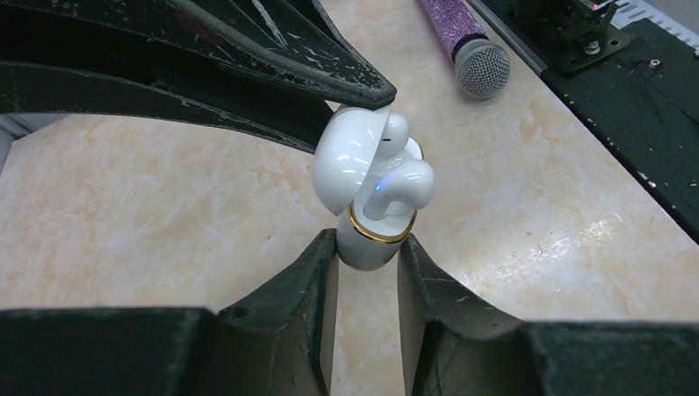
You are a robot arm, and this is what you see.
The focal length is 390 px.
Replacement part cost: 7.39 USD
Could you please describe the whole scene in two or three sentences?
A glossy white object with a gold-coloured band sits between the dark gripper fingers at the bottom of the view, while a scuffed black gripper-like part reaches in from the upper left and touches or nearly touches it. Behind them is a shiny, pale marbled surface with a microphone that has a sparkly purple handle and a silver mesh head. Black hardware runs along the right side.

Give me the depth of the surface at (635, 146). A rough figure will do.
roughly 30 cm

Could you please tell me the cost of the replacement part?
7.39 USD

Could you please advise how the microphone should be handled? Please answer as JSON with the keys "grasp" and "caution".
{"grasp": "hold it around the handle", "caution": "grip gently and avoid squeezing or knocking the mesh head"}

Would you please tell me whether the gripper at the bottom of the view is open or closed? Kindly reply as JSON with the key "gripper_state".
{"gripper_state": "closed around an object"}

